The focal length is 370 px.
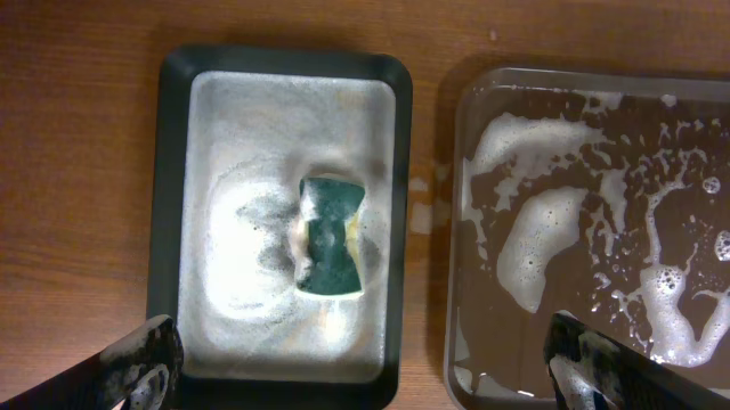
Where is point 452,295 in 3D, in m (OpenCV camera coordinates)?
(0.074, 0.077, 0.316)

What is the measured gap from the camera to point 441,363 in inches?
12.55

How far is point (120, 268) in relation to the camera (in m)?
0.306

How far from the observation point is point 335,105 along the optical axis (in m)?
0.313

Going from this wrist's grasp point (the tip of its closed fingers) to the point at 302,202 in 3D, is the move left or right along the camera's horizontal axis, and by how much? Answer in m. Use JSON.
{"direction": "left", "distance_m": 0.047}

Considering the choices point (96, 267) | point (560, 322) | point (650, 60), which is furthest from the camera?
point (650, 60)

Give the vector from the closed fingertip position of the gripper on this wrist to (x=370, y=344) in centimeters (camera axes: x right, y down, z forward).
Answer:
(0.5, 8.3, 21.7)

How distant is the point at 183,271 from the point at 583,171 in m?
0.354

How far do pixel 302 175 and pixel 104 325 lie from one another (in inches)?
8.14

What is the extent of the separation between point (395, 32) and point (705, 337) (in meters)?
0.387

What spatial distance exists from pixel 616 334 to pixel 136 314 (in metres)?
0.415

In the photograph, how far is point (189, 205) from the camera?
12.05 inches

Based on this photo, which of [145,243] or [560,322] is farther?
[145,243]

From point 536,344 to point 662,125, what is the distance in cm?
22.6

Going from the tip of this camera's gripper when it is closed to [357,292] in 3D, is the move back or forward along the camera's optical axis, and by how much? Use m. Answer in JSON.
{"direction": "forward", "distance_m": 0.192}

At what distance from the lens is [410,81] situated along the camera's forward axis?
10.96 inches

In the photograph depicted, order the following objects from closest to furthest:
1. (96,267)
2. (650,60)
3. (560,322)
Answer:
(560,322) → (96,267) → (650,60)

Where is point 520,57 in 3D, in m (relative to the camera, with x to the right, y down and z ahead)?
(0.138, -0.132, 0.327)

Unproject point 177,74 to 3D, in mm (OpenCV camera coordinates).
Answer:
(-147, -103, 288)

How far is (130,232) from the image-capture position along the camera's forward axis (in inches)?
12.10

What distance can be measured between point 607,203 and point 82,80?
464 mm

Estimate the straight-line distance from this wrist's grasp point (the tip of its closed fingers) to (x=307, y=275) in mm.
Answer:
194

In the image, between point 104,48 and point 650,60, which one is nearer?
point 104,48

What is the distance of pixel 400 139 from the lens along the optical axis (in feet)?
1.003

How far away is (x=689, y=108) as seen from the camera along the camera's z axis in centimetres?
33.0

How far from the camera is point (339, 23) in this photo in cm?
32.0

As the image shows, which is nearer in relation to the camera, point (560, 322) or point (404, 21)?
point (560, 322)
